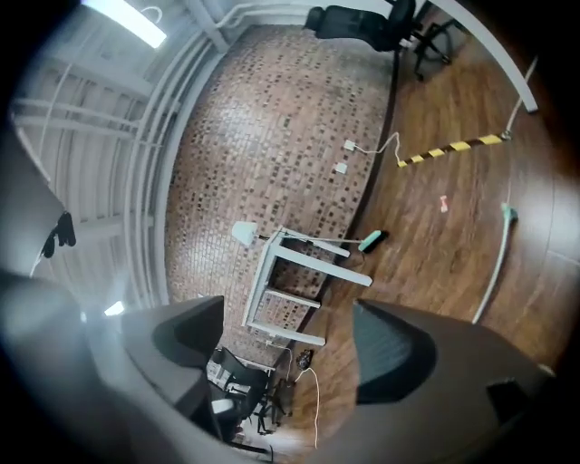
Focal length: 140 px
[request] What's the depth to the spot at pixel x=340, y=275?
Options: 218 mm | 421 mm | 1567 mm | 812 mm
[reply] 812 mm
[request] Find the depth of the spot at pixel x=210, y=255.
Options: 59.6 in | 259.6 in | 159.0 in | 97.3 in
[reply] 59.6 in
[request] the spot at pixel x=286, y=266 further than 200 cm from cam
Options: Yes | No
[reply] No
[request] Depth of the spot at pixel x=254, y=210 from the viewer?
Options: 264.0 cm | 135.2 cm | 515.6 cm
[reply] 135.2 cm
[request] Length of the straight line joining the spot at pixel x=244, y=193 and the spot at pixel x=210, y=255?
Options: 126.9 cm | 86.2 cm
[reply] 86.2 cm
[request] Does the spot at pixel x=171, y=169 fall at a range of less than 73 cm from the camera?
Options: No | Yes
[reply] No
